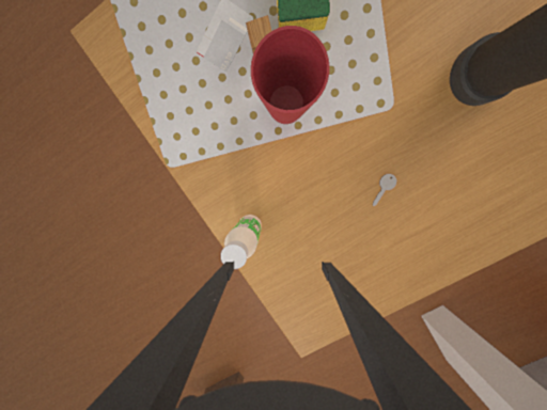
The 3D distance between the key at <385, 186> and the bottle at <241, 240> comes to 10 inches.
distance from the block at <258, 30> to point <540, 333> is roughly 88 inches
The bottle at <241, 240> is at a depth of 9 inches.
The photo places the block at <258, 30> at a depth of 10 inches.
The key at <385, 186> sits 13 inches from the camera.
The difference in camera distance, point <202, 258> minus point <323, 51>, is 39 inches.
